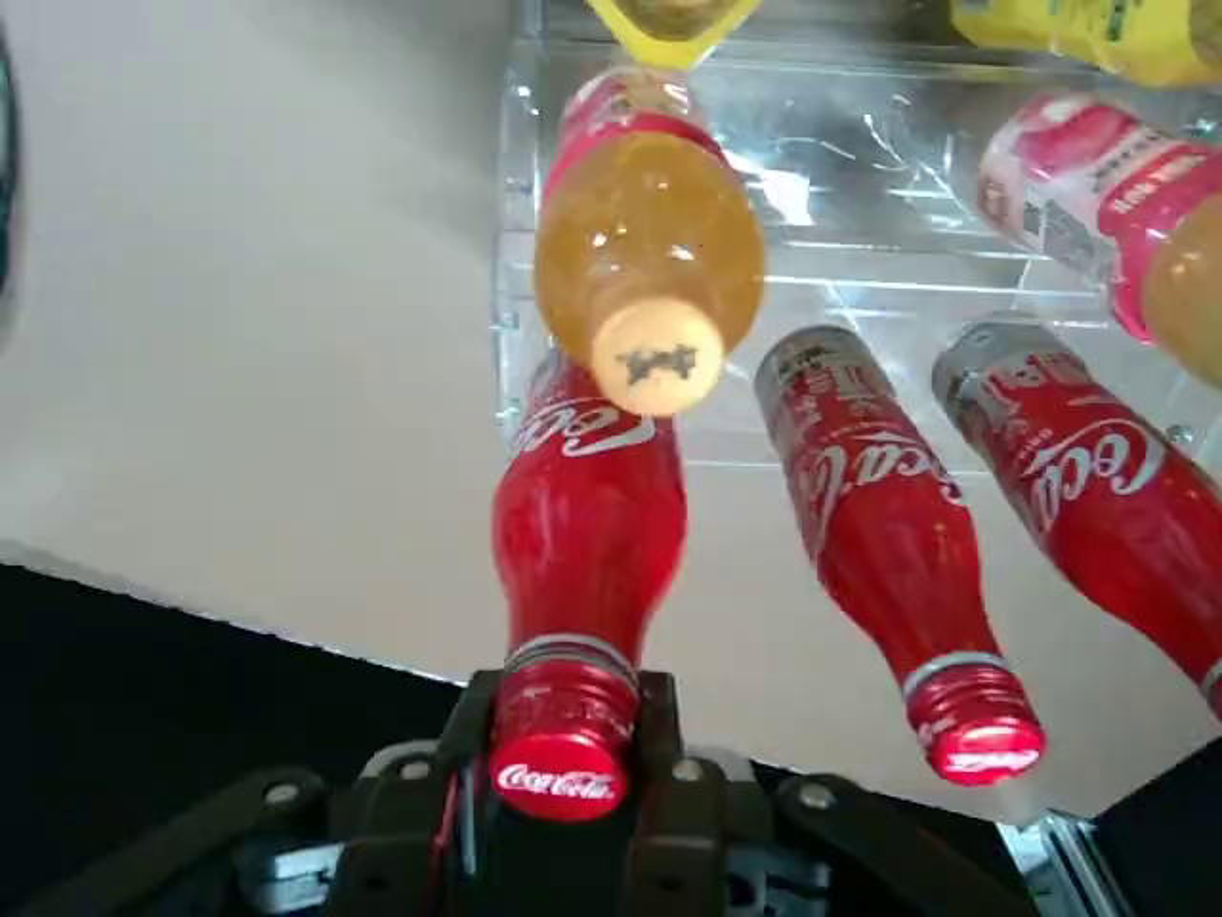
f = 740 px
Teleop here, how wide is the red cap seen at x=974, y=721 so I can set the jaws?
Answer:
2.6 cm
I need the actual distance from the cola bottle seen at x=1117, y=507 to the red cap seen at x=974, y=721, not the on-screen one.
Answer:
9.4 cm
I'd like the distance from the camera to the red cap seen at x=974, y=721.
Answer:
17.3 cm
